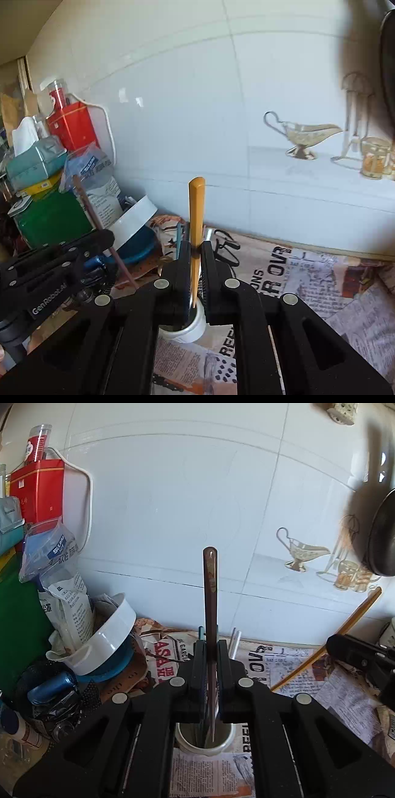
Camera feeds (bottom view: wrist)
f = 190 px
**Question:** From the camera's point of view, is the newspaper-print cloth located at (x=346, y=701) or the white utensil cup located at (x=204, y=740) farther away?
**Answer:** The newspaper-print cloth, I'd say.

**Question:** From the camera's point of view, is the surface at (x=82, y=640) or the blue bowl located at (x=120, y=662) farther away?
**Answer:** The blue bowl located at (x=120, y=662), I'd say.

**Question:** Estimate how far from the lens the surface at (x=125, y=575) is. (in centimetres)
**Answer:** About 38.8 cm from the camera.

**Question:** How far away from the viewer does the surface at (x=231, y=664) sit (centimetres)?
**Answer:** I'd say 9.5 cm.

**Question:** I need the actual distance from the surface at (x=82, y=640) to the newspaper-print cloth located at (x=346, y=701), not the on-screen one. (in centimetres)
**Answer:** roughly 64.0 cm

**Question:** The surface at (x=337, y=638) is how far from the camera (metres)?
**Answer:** The camera is 0.111 m from the surface at (x=337, y=638).

